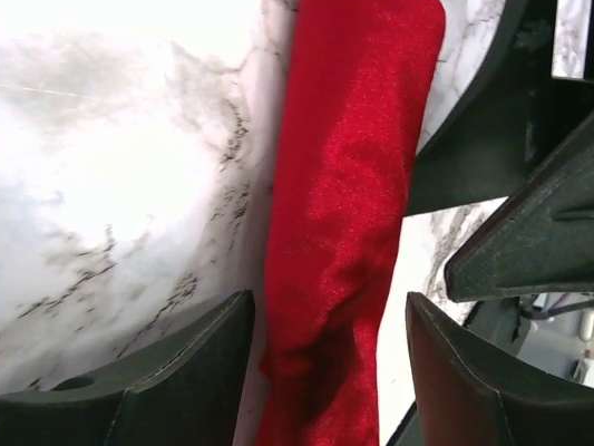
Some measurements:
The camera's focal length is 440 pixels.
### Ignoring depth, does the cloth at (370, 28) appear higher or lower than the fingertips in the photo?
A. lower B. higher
B. higher

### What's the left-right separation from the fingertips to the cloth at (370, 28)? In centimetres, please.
Right: 1.3cm

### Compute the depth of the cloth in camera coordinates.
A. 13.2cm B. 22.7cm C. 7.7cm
A. 13.2cm

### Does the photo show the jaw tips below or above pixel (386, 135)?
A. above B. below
B. below

